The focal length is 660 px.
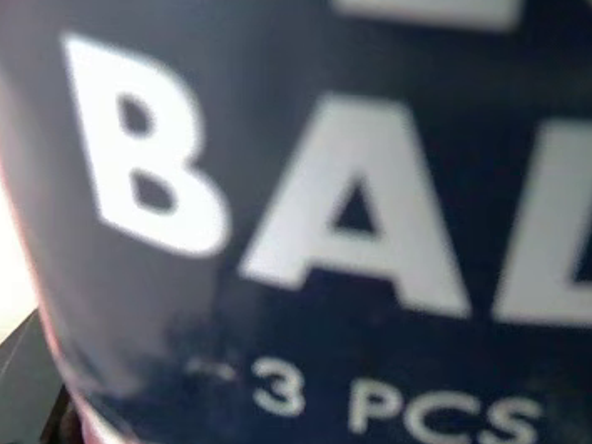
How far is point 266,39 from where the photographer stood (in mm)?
36

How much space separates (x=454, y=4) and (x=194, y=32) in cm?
1.5

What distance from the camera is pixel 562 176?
0.04 metres

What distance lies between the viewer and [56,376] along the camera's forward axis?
0.07 metres

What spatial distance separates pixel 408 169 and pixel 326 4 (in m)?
0.01

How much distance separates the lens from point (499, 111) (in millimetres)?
36

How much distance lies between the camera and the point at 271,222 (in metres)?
0.04

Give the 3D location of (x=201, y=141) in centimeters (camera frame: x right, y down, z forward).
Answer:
(-0.6, -0.5, 4.1)

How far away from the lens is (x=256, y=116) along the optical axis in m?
0.04

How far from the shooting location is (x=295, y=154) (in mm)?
40

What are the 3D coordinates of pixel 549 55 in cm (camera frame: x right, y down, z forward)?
(1.4, -0.9, 3.4)

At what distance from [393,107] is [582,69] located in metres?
0.01

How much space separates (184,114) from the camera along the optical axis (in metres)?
0.04

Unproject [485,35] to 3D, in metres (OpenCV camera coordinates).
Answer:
(0.010, -0.010, 0.034)

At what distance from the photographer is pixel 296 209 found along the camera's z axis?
1.65 inches
